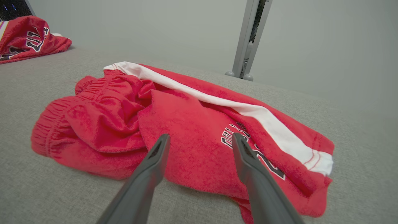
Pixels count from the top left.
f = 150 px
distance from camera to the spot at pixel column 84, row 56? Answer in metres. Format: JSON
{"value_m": 0.337}
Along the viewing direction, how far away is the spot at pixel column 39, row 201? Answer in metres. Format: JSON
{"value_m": 0.123}
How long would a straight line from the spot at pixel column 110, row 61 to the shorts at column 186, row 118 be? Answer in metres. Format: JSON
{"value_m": 0.282}
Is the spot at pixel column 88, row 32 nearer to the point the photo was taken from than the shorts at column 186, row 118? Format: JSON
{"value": false}
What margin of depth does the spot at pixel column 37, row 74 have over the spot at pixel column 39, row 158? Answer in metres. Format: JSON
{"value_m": 0.111}
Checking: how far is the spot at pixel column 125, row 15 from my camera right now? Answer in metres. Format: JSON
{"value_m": 0.568}
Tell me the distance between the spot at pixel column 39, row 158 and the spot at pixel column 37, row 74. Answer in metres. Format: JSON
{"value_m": 0.201}
